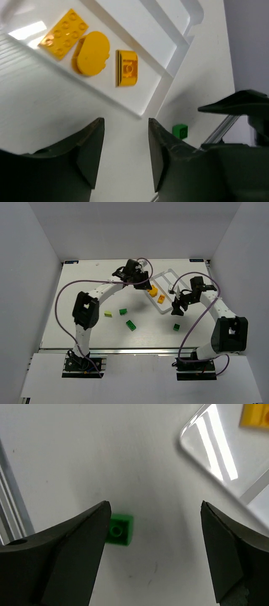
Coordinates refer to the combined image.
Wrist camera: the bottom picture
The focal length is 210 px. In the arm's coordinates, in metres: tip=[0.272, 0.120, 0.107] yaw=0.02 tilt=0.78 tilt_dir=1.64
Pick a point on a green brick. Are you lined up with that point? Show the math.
Green brick: pixel (120, 529)
Spot straight below the gripper: (163, 488)
Error right in the picture ≈ -0.049 m
Error up in the picture ≈ -0.047 m
Picture right, in the arm's axes = (cos(yaw), sin(yaw)) = (cos(0.02), sin(0.02)) = (1.000, 0.020)
Picture up, in the arm's axes = (-sin(yaw), cos(yaw)) = (-0.020, 1.000)
Move = error right × picture right + error up × picture up = -0.049 × (1.000, 0.020) + (-0.047) × (-0.020, 1.000) = (-0.048, -0.048) m
Target = tip + move = (0.272, 0.120) + (-0.048, -0.048) = (0.224, 0.072) m
Distance to move = √((-0.048)² + (-0.048)²) = 0.068 m
Lined up (within 0.02 m)? 0.068 ≥ 0.02, so no
